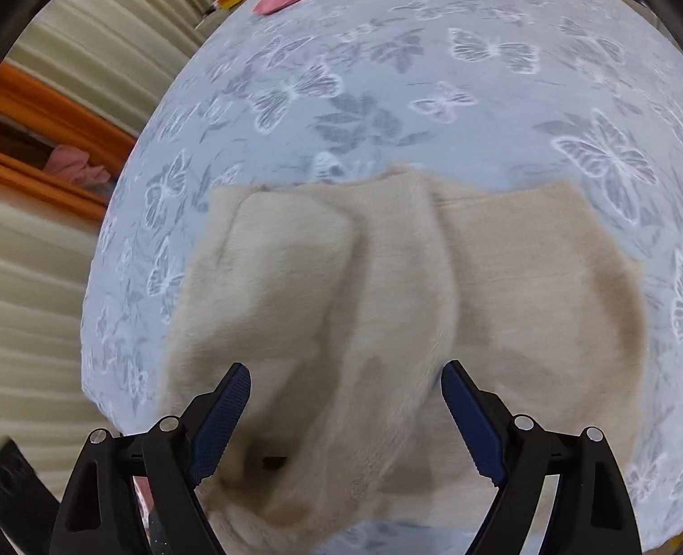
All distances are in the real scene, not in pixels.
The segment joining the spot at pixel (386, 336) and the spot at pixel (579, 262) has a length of 5.6 inches.
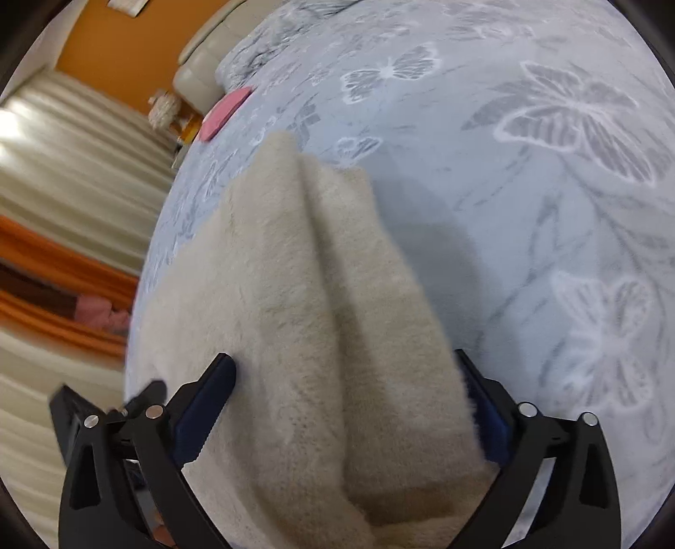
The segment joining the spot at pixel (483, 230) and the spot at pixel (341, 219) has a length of 2.8 inches.
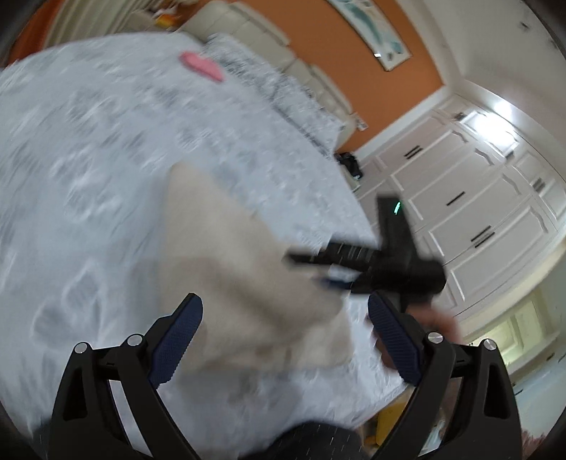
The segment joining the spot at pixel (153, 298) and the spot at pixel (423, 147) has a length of 102.8 inches.
